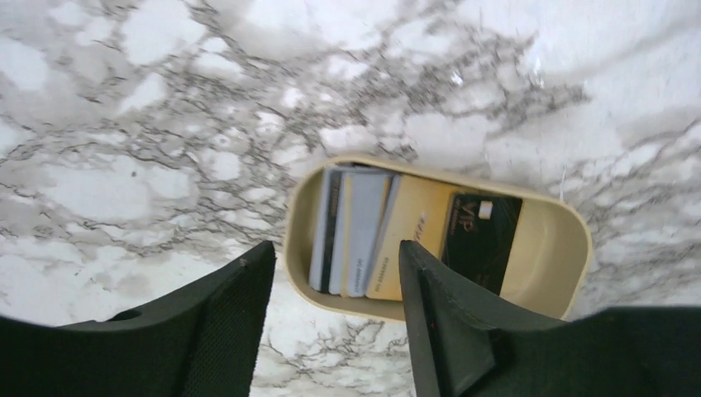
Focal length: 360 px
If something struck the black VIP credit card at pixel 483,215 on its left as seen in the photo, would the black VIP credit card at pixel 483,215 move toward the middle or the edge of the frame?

the edge

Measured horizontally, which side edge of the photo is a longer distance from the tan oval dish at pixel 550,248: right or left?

left

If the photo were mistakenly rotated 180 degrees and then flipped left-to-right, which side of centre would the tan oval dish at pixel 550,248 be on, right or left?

right

